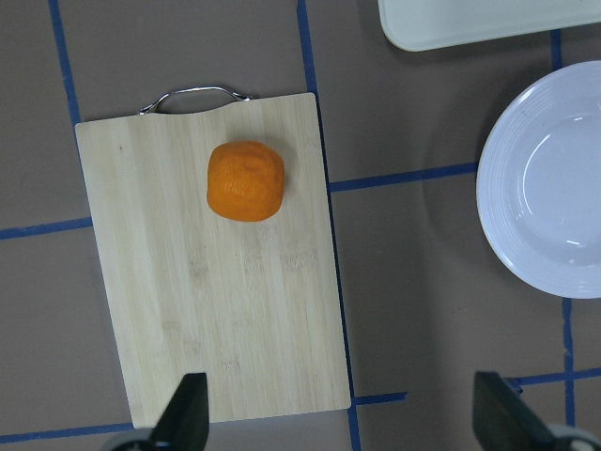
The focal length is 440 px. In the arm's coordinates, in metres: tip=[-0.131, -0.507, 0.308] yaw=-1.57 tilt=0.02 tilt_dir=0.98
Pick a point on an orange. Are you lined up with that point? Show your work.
Orange: pixel (245, 176)
Going straight down, the gripper lands at: (322, 254)
Error right in the image ≈ -0.064 m
Error up in the image ≈ 0.081 m
Image right, in the arm's axes = (cos(yaw), sin(yaw)) = (cos(-1.57), sin(-1.57)) = (0.001, -1.000)
Image up, in the arm's axes = (-sin(yaw), cos(yaw)) = (1.000, 0.001)
Move = error right × image right + error up × image up = -0.064 × (0.001, -1.000) + 0.081 × (1.000, 0.001) = (0.081, 0.064) m
Goal = tip + move = (-0.131, -0.507) + (0.081, 0.064) = (-0.050, -0.443) m
Distance to move = √(0.081² + 0.064²) = 0.103 m
Lined up (within 0.02 m)? 0.103 ≥ 0.02, so no
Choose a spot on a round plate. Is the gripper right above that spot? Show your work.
Round plate: pixel (539, 169)
Going straight down, the gripper lands at: (322, 254)
Error right in the image ≈ 0.218 m
Error up in the image ≈ 0.081 m
Image right, in the arm's axes = (cos(yaw), sin(yaw)) = (cos(-1.57), sin(-1.57)) = (0.001, -1.000)
Image up, in the arm's axes = (-sin(yaw), cos(yaw)) = (1.000, 0.001)
Move = error right × image right + error up × image up = 0.218 × (0.001, -1.000) + 0.081 × (1.000, 0.001) = (0.081, -0.218) m
Goal = tip + move = (-0.131, -0.507) + (0.081, -0.218) = (-0.050, -0.725) m
Distance to move = √(0.081² + (-0.218)²) = 0.233 m
Lined up (within 0.02 m)? 0.233 ≥ 0.02, so no
